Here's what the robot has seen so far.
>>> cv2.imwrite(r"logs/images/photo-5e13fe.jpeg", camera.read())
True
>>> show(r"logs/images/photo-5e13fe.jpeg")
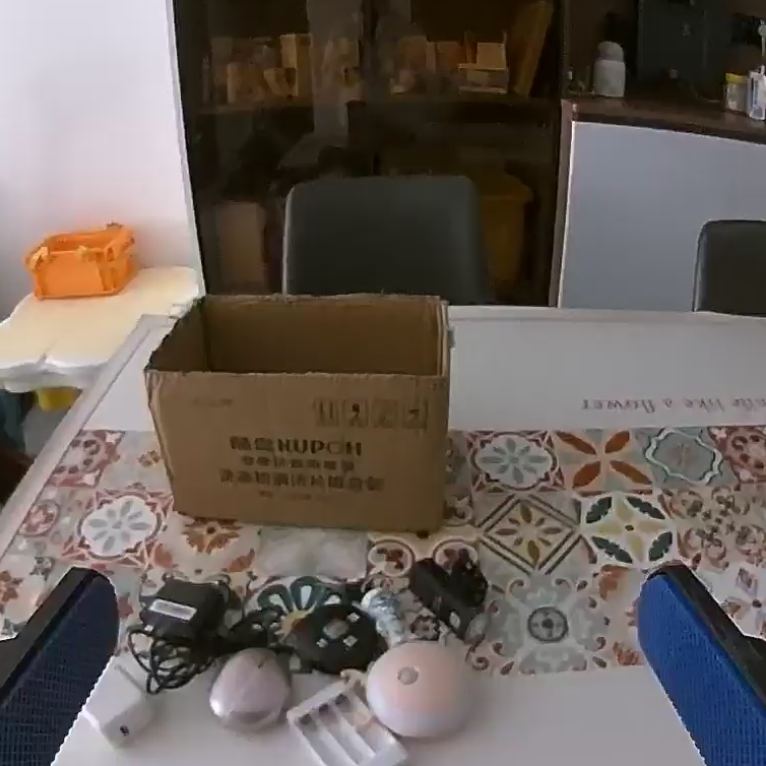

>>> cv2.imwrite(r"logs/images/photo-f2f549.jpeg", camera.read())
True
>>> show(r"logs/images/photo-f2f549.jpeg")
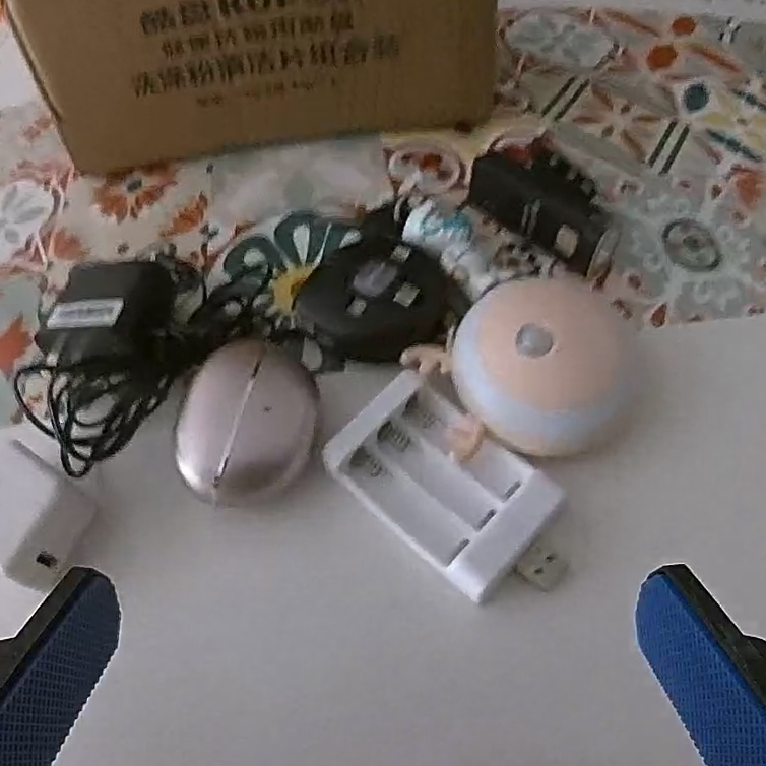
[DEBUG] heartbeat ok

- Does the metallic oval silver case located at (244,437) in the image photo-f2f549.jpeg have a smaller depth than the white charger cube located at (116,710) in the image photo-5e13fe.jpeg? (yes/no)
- yes
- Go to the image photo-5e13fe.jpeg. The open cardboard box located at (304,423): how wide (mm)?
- approx. 231 millimetres
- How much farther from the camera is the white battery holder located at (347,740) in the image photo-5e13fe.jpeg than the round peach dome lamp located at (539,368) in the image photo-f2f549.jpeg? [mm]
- 149 millimetres
